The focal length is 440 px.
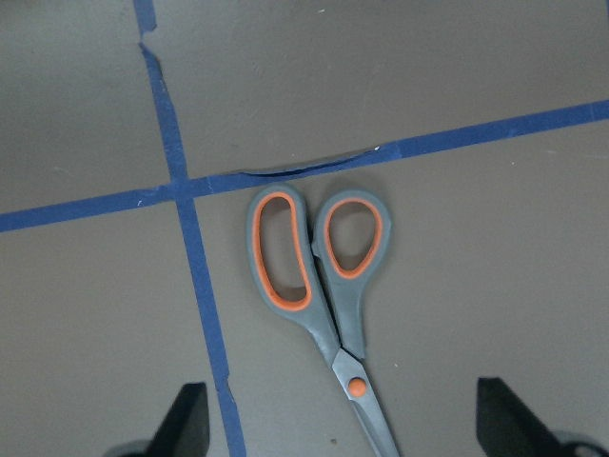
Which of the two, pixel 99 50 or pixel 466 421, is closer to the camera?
pixel 99 50

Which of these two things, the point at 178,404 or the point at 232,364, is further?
the point at 232,364

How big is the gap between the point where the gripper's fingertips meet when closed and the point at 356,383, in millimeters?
90

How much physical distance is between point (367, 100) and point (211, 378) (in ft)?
0.579

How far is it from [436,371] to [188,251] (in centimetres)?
15.4

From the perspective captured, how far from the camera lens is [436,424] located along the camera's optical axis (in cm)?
25.2

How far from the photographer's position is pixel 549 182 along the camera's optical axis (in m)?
0.235

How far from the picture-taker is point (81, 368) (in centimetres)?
25.2

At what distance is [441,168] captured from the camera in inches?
9.27

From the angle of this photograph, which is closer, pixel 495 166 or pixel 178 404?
pixel 178 404

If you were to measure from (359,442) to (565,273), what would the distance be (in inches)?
5.87

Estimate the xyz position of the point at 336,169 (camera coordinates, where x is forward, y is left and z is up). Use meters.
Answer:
(0.237, -0.016, 0.032)

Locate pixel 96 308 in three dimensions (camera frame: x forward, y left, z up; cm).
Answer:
(24.8, 11.7, -4.4)

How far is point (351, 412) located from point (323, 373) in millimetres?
29

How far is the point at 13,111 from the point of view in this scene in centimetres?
23.6

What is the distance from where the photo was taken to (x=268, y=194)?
23.2 cm

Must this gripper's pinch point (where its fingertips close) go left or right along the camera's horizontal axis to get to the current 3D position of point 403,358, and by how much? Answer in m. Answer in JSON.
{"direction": "right", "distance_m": 0.043}

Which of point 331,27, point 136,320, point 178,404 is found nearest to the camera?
point 178,404

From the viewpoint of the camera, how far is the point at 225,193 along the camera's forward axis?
0.785 feet

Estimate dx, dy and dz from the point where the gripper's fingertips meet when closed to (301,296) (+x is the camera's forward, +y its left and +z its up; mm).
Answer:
(85, 15, 21)

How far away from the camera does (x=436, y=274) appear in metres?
0.242

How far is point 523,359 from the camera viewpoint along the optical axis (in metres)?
0.247

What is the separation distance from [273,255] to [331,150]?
0.212ft

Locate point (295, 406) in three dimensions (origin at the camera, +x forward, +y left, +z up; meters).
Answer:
(0.253, 0.006, -0.100)

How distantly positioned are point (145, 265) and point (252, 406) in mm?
101

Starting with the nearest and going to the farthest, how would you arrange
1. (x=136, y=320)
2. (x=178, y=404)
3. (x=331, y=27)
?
(x=178, y=404), (x=331, y=27), (x=136, y=320)

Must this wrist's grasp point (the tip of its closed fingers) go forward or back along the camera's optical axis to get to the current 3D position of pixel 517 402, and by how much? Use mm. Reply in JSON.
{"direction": "back", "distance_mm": 34}
